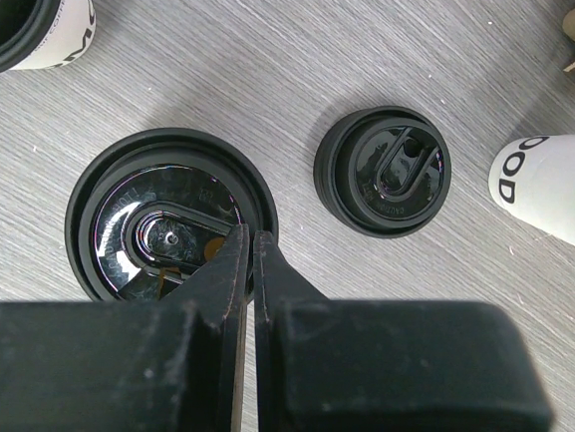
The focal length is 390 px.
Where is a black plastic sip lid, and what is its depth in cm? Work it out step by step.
Position in the image: (383, 160)
Edge pixels: (314, 171), (449, 171)
Size in pixels = 449 - 314 = 135 px
Physical size ~ 8.8 cm
Distance = focal length * physical size / size in pixels = 390 * 8.8 / 135 = 25.4 cm
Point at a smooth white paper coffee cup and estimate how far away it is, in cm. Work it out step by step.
Position in the image: (531, 177)
Edge pixels: (531, 138), (531, 224)
Size in pixels = 224 - 138 = 86 px
Physical size ~ 6.3 cm
Distance = focal length * physical size / size in pixels = 390 * 6.3 / 86 = 28.6 cm
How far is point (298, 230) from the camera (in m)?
0.294
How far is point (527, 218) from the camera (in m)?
0.278
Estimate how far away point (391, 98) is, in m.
0.283
